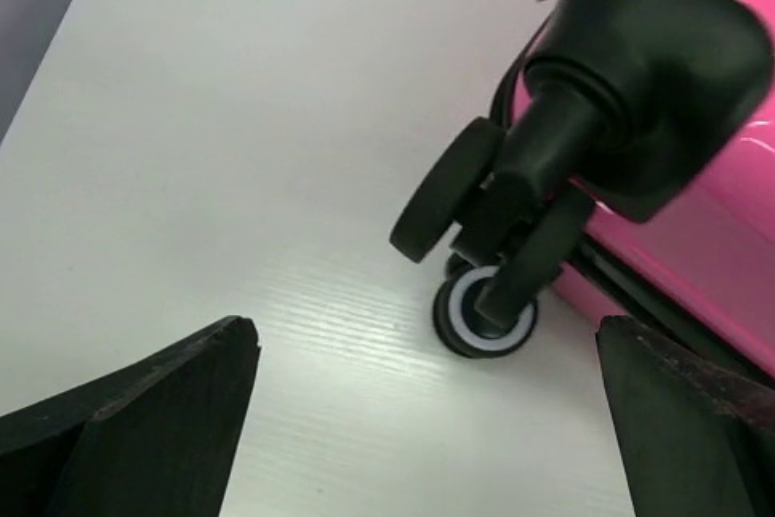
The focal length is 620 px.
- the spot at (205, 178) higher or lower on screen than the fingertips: higher
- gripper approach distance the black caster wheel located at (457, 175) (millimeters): 73
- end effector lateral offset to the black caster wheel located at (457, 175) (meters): 0.012 to the right
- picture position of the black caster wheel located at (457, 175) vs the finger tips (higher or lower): higher
